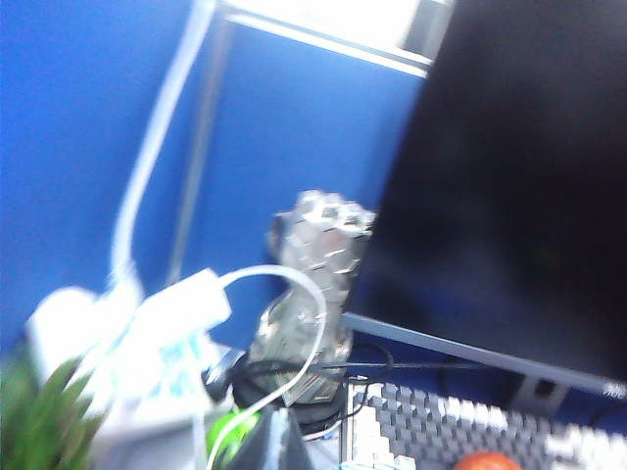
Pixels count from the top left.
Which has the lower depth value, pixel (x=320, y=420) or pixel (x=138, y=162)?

pixel (x=138, y=162)

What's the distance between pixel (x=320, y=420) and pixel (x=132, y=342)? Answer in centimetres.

It's about 25.5 cm.

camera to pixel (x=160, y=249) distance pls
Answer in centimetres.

Pixel (x=160, y=249) sits about 54.7 cm away.

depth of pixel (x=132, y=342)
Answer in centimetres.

Its depth is about 38.3 cm.

